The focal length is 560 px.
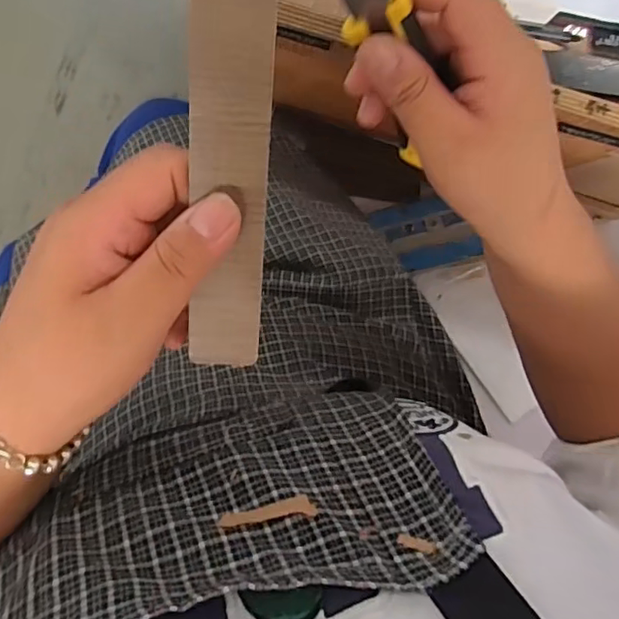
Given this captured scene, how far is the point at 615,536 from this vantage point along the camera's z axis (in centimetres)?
25.1

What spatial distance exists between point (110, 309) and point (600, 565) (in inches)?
8.07

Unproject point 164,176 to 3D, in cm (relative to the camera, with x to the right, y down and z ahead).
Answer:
(-5.2, -4.8, 19.0)

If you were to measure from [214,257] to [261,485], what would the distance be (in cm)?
10.9

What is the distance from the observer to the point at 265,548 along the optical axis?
240 mm

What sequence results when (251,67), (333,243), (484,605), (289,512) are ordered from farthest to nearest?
1. (333,243)
2. (289,512)
3. (484,605)
4. (251,67)

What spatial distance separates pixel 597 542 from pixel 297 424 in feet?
0.424

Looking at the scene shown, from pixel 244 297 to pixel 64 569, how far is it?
11.9 centimetres

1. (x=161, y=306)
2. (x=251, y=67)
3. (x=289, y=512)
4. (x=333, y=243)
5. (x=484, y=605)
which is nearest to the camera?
(x=251, y=67)

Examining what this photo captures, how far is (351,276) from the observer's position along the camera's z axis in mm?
481

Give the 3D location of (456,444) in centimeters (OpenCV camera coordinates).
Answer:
(6.7, 5.8, 27.9)

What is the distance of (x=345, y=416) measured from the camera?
0.292 meters

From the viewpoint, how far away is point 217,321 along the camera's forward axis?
8.77 inches

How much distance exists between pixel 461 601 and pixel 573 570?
0.152 ft

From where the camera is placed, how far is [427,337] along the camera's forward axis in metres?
0.497

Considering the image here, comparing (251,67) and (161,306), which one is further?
(161,306)

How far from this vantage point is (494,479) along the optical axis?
265 millimetres

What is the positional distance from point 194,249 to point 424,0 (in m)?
0.136

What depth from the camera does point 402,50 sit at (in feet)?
0.710

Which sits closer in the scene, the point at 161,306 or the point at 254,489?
the point at 161,306

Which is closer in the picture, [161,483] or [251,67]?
[251,67]

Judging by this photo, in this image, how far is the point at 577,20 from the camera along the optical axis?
0.418m

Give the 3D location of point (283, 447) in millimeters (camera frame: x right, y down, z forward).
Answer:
(-13, 59, 273)
